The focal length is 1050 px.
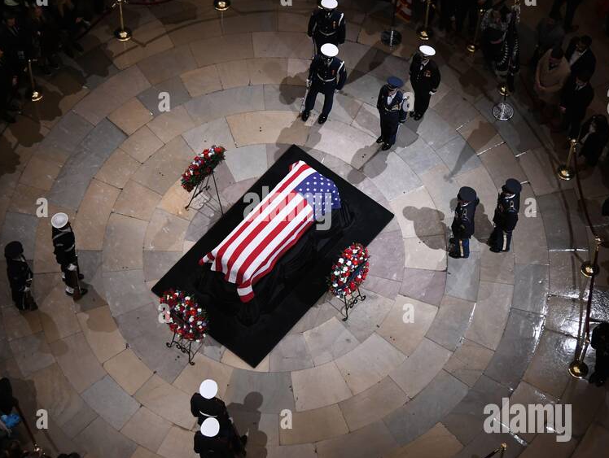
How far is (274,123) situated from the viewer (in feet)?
63.4

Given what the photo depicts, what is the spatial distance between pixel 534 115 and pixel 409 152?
2.46 meters

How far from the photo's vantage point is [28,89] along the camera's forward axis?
1939 cm

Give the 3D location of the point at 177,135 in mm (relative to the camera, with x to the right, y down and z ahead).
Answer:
(-2295, -1695, 19043)

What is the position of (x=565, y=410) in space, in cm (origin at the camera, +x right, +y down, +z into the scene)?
(402, 280, 1623)

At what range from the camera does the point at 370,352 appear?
1683 cm

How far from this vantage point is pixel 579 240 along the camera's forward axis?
1789 centimetres

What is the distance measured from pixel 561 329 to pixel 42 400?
8321 mm

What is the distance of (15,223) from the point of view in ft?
58.8

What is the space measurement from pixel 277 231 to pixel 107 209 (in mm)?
3622

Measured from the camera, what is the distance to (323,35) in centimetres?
1888

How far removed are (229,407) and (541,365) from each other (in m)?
4.99

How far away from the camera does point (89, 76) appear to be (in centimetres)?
1974

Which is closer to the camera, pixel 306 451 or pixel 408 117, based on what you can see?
pixel 306 451

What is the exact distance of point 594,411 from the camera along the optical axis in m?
16.2

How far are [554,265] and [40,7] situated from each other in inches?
394

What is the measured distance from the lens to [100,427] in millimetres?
15996

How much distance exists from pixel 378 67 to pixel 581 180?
4.40 metres

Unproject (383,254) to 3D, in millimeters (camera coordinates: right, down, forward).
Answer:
(1346, 429, 17863)

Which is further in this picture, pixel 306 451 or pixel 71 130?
pixel 71 130
